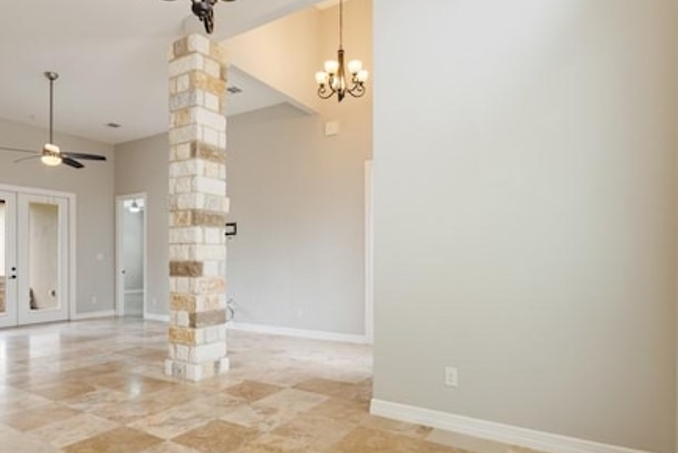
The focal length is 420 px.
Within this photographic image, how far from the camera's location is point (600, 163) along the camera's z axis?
261cm

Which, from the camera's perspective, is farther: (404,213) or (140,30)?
(140,30)

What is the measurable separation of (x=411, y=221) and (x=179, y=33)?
132 inches

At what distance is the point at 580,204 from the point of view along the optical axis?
2646mm

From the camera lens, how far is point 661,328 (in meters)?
2.44

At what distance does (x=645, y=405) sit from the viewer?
2.44 metres

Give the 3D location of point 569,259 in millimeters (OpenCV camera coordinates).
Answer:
(1317, 209, 2647)

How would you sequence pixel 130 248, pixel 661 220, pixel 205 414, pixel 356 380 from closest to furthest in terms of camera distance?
pixel 661 220 → pixel 205 414 → pixel 356 380 → pixel 130 248

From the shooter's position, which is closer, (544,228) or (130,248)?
(544,228)

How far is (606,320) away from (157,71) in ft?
17.8

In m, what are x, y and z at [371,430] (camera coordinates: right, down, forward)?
(0.21, 1.39, 2.80)

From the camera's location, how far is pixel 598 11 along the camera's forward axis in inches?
106

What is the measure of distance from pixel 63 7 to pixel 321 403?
14.6 feet

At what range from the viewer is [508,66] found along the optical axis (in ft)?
9.46

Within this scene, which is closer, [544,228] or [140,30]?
[544,228]

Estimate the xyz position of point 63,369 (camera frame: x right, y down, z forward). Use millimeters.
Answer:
(-2925, 1508, 4003)

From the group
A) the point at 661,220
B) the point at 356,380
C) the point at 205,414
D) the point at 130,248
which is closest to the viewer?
the point at 661,220

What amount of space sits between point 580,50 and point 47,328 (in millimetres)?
7938

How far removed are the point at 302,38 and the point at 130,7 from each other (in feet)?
8.57

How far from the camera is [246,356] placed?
190 inches

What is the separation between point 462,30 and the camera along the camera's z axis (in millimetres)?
3038

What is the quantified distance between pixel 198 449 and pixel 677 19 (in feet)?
11.6

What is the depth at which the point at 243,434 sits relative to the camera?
260 cm
